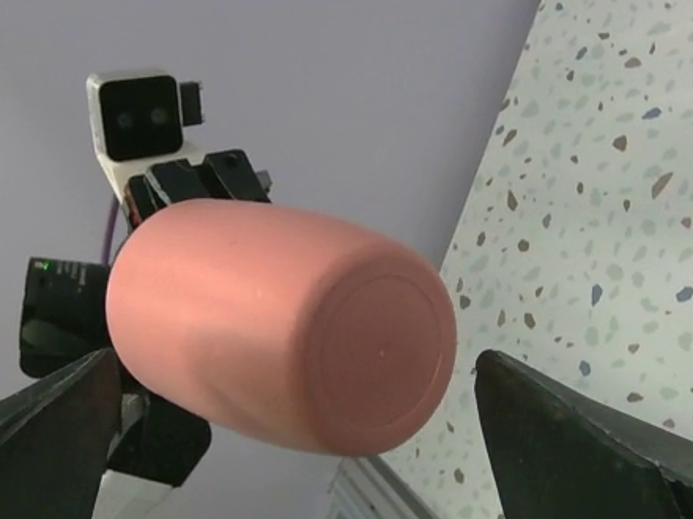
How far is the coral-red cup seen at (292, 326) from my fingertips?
approximately 16 millimetres

